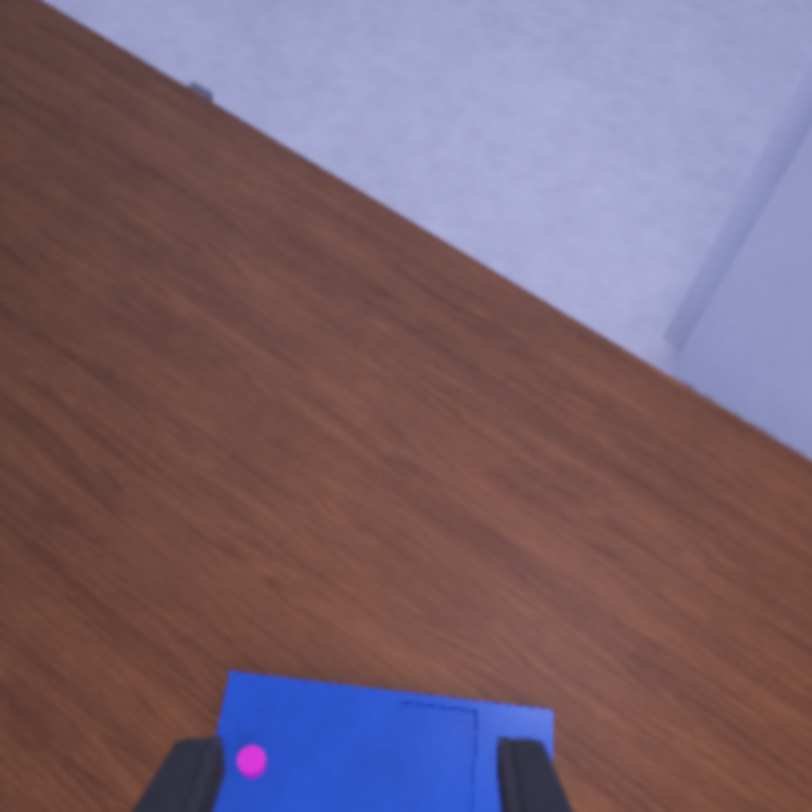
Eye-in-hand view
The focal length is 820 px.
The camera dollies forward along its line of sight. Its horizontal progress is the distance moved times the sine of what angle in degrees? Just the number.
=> 37
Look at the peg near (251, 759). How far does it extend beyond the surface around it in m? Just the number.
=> 0.01
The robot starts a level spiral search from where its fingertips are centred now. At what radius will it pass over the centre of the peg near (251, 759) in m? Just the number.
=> 0.08
